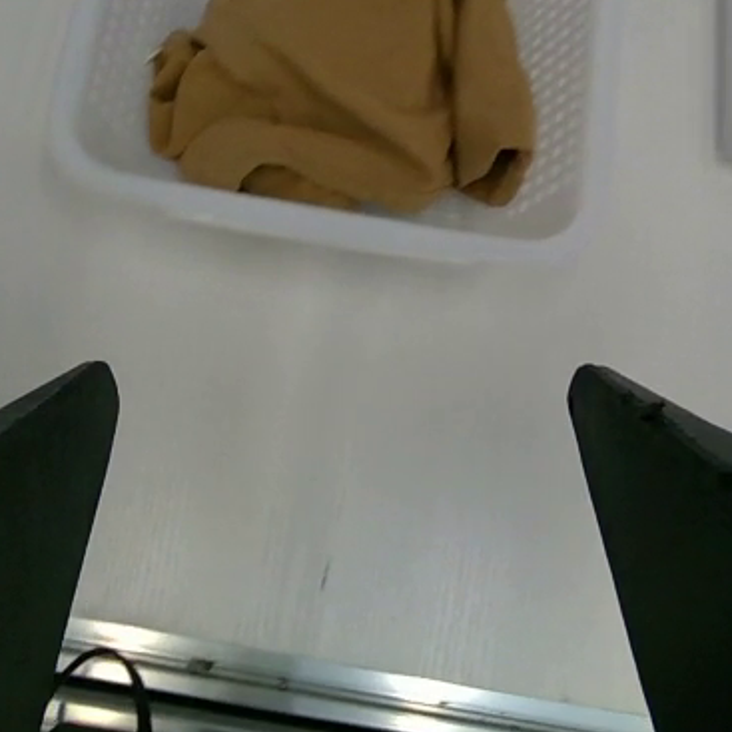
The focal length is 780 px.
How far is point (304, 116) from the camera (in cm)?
40.4
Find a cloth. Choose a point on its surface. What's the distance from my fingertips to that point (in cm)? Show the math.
Where the fingertips would meet: at (349, 389), depth ≈ 14.9 cm
Cloth: at (346, 76), depth ≈ 38.9 cm
Ahead = object depth - fingertip depth = 38.9 - 14.9 = 24.0 cm
Right of the fingertips ≈ -0.5 cm
Down from the fingertips ≈ -12.5 cm
Total distance = √(ahead² + right² + down²) = √(24.0² + (-0.5)² + (-12.5)²) = 27.1 cm
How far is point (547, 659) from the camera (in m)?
0.408
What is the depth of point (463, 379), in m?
0.443
